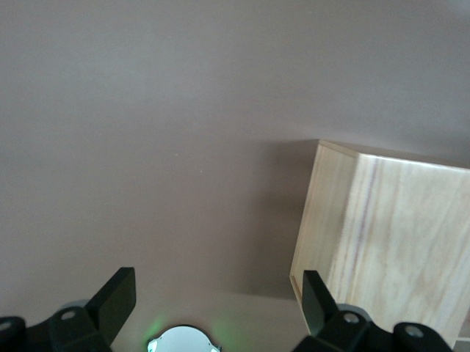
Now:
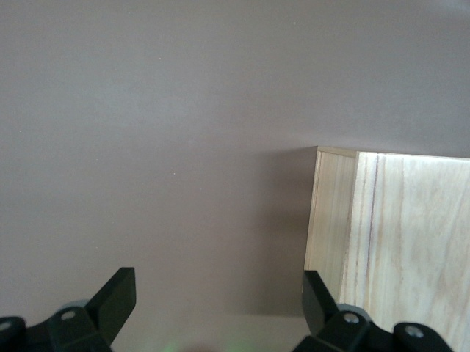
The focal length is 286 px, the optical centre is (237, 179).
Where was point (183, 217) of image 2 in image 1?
[182, 198]
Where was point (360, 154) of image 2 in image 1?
[361, 155]
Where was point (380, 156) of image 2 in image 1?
[379, 159]
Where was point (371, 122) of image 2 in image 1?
[373, 120]
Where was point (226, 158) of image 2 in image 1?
[228, 143]
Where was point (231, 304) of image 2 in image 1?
[222, 283]
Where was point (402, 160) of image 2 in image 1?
[399, 165]
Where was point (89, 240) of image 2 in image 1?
[89, 212]
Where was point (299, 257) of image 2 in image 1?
[291, 244]
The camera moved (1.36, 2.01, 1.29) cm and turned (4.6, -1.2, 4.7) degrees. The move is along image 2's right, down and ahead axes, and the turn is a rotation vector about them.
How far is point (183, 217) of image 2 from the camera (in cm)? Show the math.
Same point in image 1: (182, 198)
Lens distortion: small
Corrected for the turn = (182, 198) rotated by (-4.6, 1.2, -4.7) degrees = (190, 225)
Parallax in y = 225 - 217 = 8 px, too small to triangulate
Depth ≈ 64.2 cm
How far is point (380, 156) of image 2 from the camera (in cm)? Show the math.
Same point in image 1: (379, 159)
Lens distortion: small
Corrected for the turn = (379, 159) rotated by (-4.6, 1.2, -4.7) degrees = (385, 170)
Parallax in y = 170 - 156 = 14 px
Pixels from centre = 170 - 179 = -9 px
Depth = (focal length * move down - pixels from centre * move ahead) / parallax = (286 * 2.01 - (-9) * 1.29) / 14 = (574.86 - (-11.61)) / 14 = 586.47 / 14 = 41.9 cm
